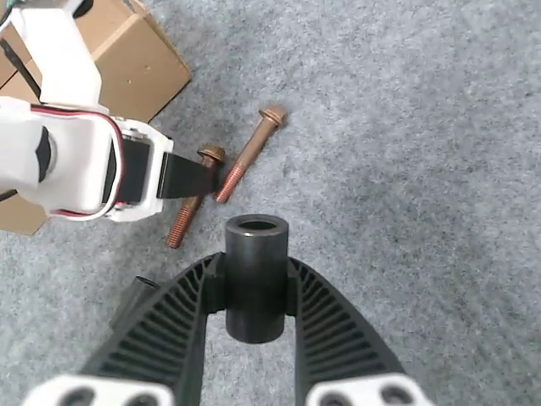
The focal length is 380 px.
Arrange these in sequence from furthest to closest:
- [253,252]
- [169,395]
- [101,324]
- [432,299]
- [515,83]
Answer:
1. [101,324]
2. [515,83]
3. [432,299]
4. [253,252]
5. [169,395]

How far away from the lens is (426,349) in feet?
0.630

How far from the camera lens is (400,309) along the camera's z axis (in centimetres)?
20.2

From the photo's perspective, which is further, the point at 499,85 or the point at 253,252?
the point at 499,85

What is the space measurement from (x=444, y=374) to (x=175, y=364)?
15.4cm

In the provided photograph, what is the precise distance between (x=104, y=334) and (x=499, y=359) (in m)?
0.233

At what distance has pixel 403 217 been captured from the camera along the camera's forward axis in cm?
21.8

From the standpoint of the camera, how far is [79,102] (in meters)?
0.172

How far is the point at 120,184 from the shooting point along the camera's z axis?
0.171m

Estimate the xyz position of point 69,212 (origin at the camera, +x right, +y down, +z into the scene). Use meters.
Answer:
(-0.088, 0.004, 0.171)

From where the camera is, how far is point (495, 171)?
21.0cm

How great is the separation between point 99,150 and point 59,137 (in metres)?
0.016

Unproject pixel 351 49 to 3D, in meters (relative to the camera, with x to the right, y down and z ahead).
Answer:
(0.057, -0.108, 0.268)

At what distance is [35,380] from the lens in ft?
0.865

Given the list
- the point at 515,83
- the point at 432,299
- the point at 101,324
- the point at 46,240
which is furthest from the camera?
the point at 46,240

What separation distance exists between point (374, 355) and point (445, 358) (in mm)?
127

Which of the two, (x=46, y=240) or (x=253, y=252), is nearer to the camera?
(x=253, y=252)

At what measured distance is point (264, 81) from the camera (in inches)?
11.21

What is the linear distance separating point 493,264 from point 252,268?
0.144 metres

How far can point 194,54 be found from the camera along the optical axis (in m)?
0.320

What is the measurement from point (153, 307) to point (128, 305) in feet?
0.513

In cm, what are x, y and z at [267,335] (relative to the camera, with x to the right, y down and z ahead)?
(-0.1, 4.3, 12.4)

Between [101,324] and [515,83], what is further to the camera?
[101,324]
